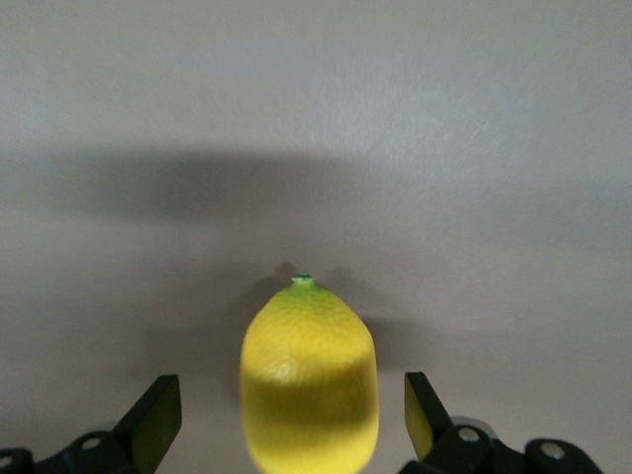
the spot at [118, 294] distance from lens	19cm
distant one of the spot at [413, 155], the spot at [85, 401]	the spot at [85, 401]
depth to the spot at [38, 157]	18cm
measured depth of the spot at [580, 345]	19cm
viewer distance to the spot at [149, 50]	17cm
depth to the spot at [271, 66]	17cm
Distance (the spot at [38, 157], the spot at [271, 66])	12cm
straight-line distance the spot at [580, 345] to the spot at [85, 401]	26cm
